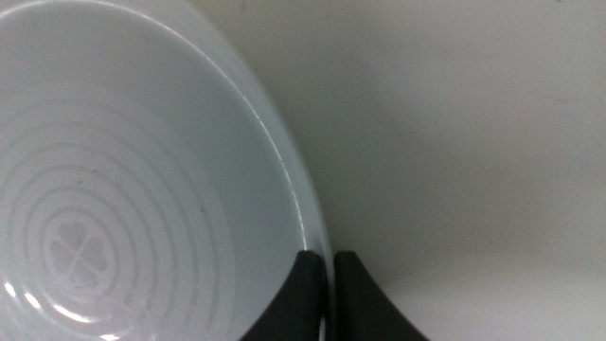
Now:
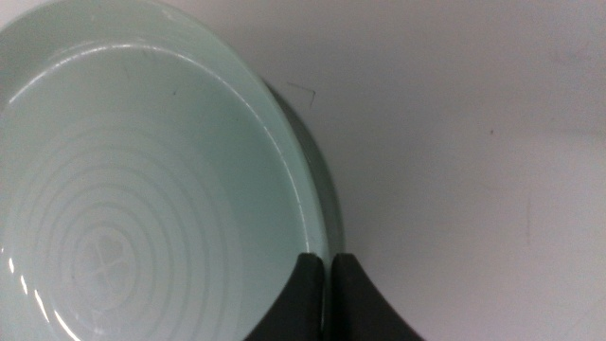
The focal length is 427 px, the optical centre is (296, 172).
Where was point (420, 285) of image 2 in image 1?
[457, 251]
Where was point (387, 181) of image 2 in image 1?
[382, 95]
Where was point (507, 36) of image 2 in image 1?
out of view
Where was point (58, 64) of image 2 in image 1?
out of view
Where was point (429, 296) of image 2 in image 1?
[473, 267]
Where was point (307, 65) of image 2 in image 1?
out of view
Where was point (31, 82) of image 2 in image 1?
out of view
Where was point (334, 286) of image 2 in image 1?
on the gripper
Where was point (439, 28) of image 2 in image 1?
out of view
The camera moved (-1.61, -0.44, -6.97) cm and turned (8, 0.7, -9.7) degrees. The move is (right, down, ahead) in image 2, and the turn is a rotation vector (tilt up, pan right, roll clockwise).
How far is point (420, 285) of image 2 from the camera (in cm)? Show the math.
Match in image 1: (457, 251)
Lens distortion: small
With the camera's turn undone = (457, 251) rotated by (-8, -0.7, 9.7) degrees = (436, 341)
Shift in y = 341 - 285 = 56 px
Pixels from centre = 341 - 172 = 169 px
Depth = (focal length * move down - pixels from centre * move ahead) / shift = (427 * (-0.44) - 169 * (-6.97)) / 56 = (-187.88 - (-1177.93)) / 56 = 990.05 / 56 = 17.7 cm
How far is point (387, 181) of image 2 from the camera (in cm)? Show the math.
Match in image 1: (382, 95)
Lens distortion: small
With the camera's turn undone = (382, 95) rotated by (-8, -0.7, 9.7) degrees = (382, 170)
Shift in y = 170 - 181 = -11 px
Pixels from centre = 170 - 172 = -2 px
Depth = (focal length * move down - pixels from centre * move ahead) / shift = (427 * (-0.44) - (-2) * (-6.97)) / (-11) = (-187.88 - 13.94) / (-11) = -201.82 / (-11) = 18.3 cm
